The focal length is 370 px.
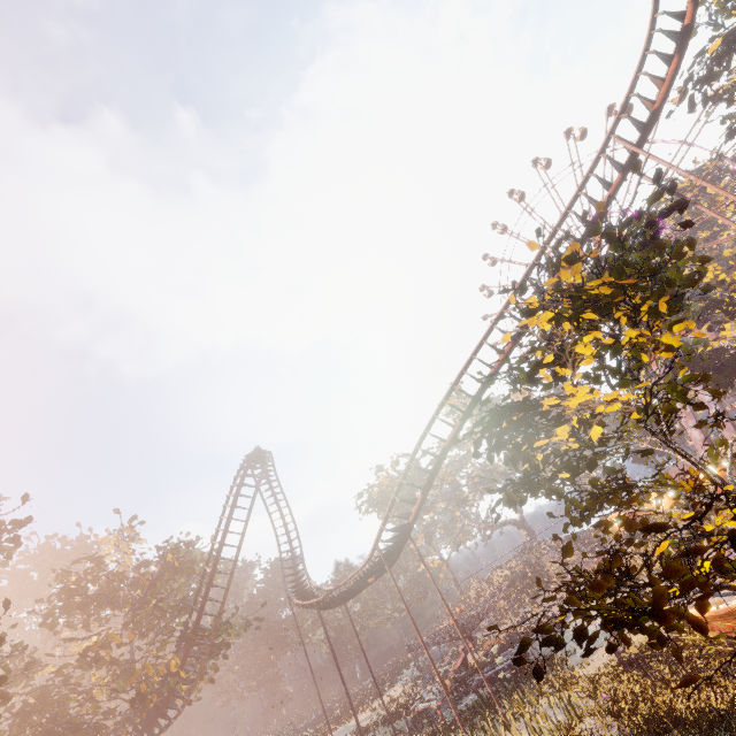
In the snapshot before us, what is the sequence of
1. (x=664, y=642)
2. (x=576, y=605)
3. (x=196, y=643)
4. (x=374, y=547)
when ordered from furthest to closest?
(x=196, y=643) → (x=374, y=547) → (x=576, y=605) → (x=664, y=642)

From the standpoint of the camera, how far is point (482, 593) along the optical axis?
2317 inches

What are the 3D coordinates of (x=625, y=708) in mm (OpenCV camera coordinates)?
(8250, 10945, 11812)

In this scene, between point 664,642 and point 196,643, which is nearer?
point 664,642

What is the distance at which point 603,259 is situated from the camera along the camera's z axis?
5.95 metres

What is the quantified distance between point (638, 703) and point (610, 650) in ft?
47.8

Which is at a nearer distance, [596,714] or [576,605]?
[576,605]

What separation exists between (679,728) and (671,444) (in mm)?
10463

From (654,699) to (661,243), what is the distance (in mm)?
17035

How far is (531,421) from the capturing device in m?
5.02

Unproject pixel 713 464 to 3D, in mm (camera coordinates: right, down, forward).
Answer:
(5389, 1497, 5738)

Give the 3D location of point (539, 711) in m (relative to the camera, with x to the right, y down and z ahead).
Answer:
(7.37, 14.71, 15.77)

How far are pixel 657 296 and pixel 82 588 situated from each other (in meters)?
37.1

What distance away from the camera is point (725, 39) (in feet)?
88.9

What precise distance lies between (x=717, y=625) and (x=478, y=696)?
14.7 meters

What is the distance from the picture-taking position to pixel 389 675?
48.8 m

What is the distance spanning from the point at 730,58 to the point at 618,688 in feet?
142

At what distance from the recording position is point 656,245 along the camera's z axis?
15.0 ft

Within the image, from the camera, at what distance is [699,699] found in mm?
11312

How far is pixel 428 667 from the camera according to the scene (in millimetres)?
45906

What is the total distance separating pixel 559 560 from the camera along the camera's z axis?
52.3m

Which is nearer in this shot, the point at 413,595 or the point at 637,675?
the point at 637,675

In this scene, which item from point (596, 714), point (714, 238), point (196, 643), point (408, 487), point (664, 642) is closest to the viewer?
point (664, 642)
